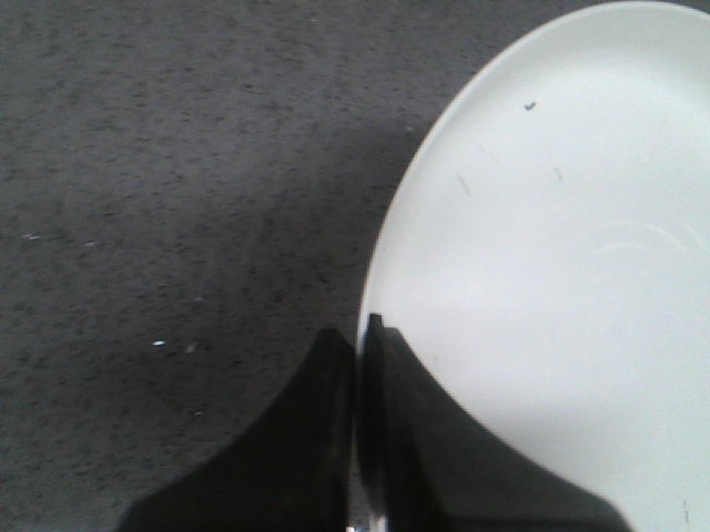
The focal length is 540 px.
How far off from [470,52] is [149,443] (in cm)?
28.1

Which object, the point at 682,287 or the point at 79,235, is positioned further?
the point at 79,235

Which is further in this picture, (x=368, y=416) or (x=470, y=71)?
(x=470, y=71)

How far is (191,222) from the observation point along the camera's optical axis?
26.1cm

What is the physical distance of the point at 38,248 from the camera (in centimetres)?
23.9

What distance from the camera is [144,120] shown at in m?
0.269

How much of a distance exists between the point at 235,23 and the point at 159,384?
192mm

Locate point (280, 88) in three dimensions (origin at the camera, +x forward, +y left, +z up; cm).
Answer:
(29.6, 4.1, 8.3)

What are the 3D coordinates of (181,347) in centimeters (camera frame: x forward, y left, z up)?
(24.3, 7.8, -4.7)

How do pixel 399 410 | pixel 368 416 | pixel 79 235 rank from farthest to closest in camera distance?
pixel 79 235
pixel 368 416
pixel 399 410

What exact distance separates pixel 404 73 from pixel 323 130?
0.217ft

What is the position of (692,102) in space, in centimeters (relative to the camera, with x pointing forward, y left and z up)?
(18.2, -11.2, 4.6)

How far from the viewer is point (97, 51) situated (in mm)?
273

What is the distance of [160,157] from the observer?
26.6 cm

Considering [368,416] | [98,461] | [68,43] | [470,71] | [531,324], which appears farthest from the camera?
[470,71]

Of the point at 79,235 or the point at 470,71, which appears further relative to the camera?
the point at 470,71

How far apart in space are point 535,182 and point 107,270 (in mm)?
186

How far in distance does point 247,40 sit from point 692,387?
10.24 inches

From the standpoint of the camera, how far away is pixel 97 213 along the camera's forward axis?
250 millimetres

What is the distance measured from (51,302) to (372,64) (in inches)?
8.17

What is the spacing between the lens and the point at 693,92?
18.1cm

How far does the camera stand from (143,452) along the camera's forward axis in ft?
0.746

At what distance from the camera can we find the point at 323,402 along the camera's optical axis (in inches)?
3.39
